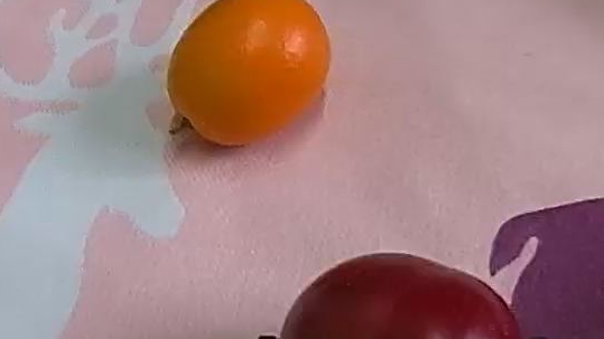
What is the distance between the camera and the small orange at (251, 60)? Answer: 5.9 in
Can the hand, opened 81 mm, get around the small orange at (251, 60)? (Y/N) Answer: Y
